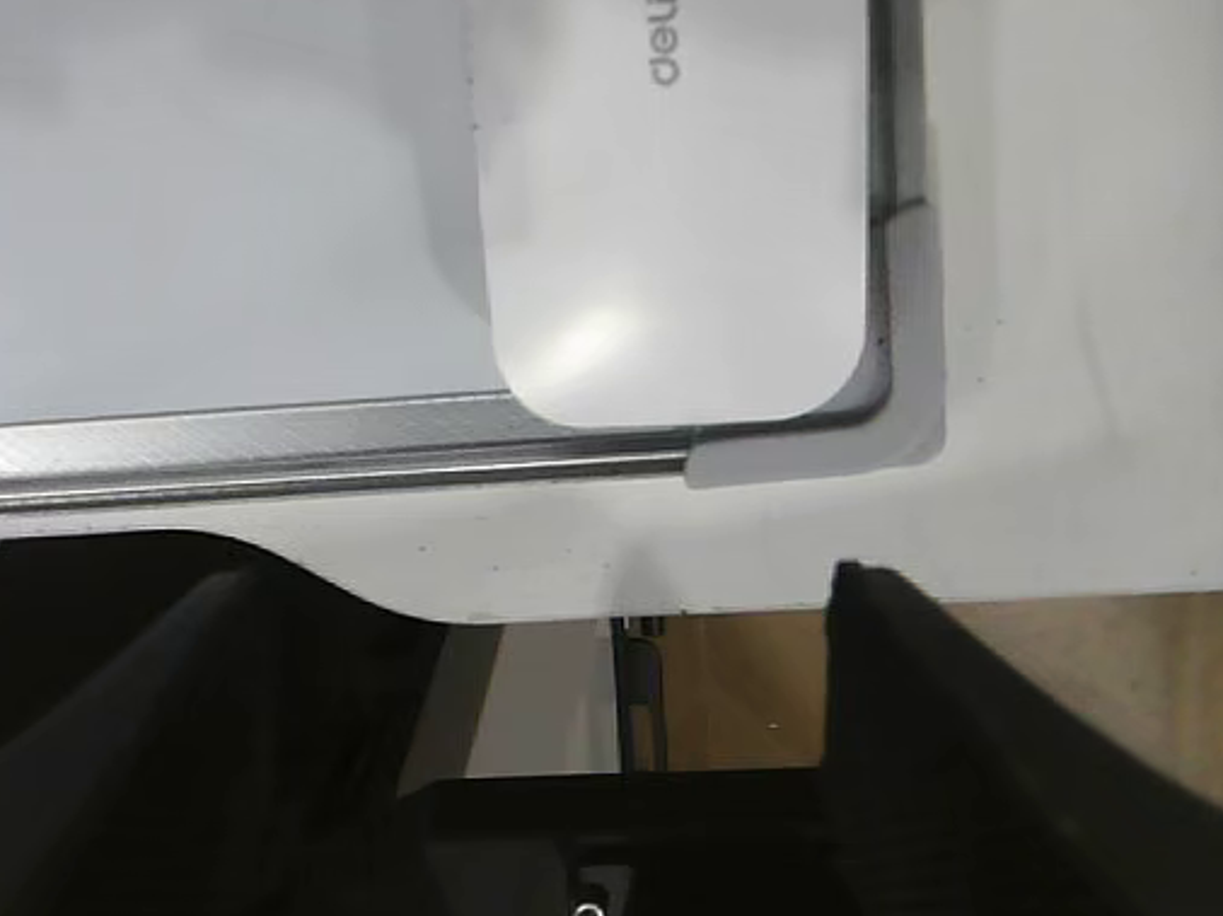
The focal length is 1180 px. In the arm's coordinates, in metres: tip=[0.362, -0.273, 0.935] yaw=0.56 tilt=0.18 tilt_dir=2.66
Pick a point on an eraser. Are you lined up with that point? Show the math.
Eraser: at (673, 129)
Where the gripper would land: (581, 422)
Gap right in the image ~ 0.014 m
Gap up in the image ~ 0.048 m
Image right, in the arm's axes = (cos(yaw), sin(yaw)) = (cos(0.56), sin(0.56)) = (0.847, 0.531)
Image up, in the arm's axes = (-sin(yaw), cos(yaw)) = (-0.531, 0.847)
Move = gap right * image right + gap up * image up = 0.014 * (0.847, 0.531) + 0.048 * (-0.531, 0.847) = (-0.014, 0.048) m
Goal = tip + move = (0.362, -0.273) + (-0.014, 0.048) = (0.348, -0.225) m
Length of the move = sqrt((-0.014)**2 + 0.048**2) = 0.050 m
Lined up (within 0.02 m)? 0.050 >= 0.02, so no
